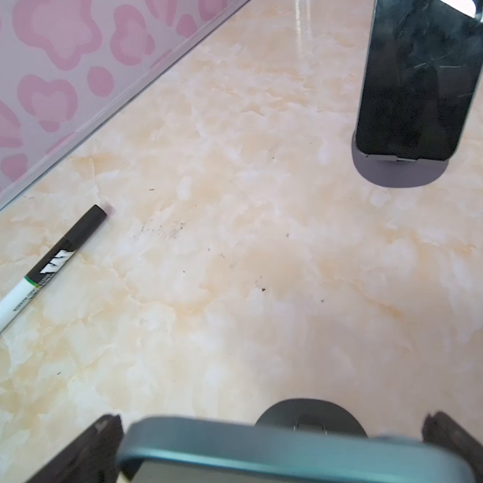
**Question:** camera view, up or down, to get the fingers pointed at the phone seen at (436,14)
**Answer:** up

**Question:** sideways offset the phone seen at (436,14) vs gripper
Answer in centimetres. Just the number. Use signs: + is right.
**Answer:** 9.8

**Question:** find the forward offset of the phone seen at (436,14) from the fingertips along the approach axis
Answer in centimetres. Just the number.
**Answer:** 16.5

